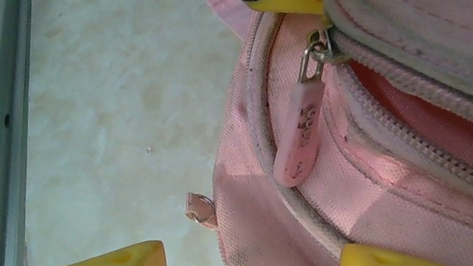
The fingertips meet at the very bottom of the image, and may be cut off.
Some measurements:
For alignment with the backpack seen at (x=393, y=177), the direction of travel is right.
For pointing at the backpack seen at (x=393, y=177), the required shift in the wrist image is up.
